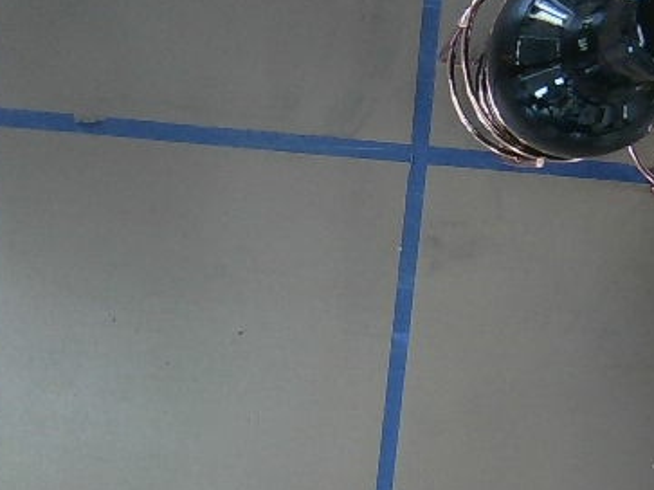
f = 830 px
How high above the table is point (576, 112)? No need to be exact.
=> 7 inches
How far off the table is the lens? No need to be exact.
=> 19 inches
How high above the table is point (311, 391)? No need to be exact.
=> 0 inches
